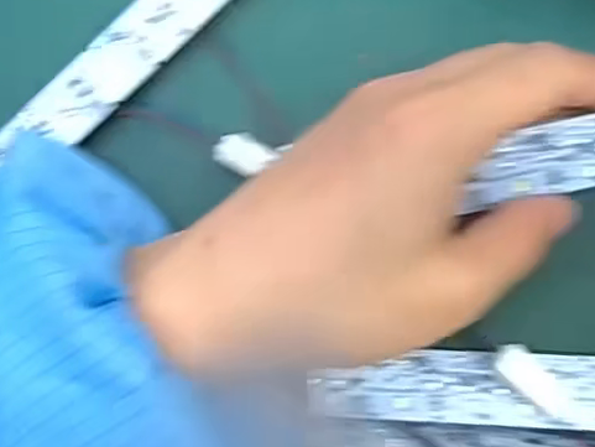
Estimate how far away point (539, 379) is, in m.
0.231
